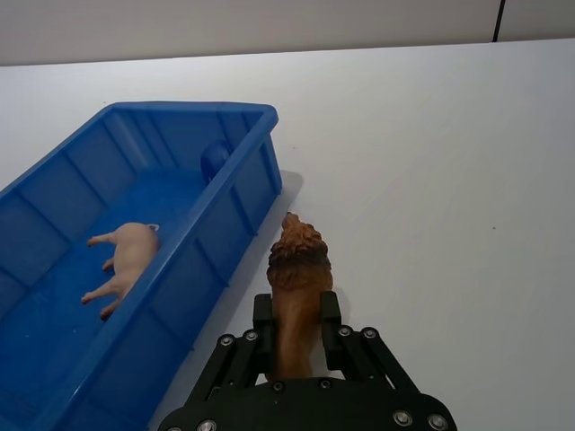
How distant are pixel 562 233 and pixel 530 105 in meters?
0.149

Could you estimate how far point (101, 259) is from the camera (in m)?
0.287

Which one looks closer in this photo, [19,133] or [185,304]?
[185,304]

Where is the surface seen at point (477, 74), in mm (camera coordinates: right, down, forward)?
(199, -148, 364)

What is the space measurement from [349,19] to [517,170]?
0.305 meters

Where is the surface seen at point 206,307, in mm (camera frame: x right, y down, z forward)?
(-51, 58, 226)

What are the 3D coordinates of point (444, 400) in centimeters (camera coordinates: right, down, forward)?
(7.9, 9.2, 17.6)

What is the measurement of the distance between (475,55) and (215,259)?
369 mm

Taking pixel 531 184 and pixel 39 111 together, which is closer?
pixel 531 184

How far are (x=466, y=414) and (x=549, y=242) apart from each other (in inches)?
4.81

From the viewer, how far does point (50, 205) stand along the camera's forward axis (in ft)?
0.932

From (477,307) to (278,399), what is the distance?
14.8 cm

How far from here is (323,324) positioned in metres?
0.154

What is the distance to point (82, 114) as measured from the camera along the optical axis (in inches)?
20.05

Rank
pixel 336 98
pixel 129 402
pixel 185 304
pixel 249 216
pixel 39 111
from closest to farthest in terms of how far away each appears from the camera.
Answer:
1. pixel 129 402
2. pixel 185 304
3. pixel 249 216
4. pixel 336 98
5. pixel 39 111

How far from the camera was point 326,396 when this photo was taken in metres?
0.107

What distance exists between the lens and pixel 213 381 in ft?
0.415

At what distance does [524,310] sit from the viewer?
196 mm

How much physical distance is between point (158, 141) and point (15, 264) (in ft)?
0.499

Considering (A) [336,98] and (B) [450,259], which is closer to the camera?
(B) [450,259]

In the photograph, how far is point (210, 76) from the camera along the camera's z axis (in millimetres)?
499

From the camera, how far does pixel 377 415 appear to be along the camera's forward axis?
0.099 meters

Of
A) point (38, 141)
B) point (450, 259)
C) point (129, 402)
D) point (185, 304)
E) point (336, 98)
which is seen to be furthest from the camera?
point (38, 141)
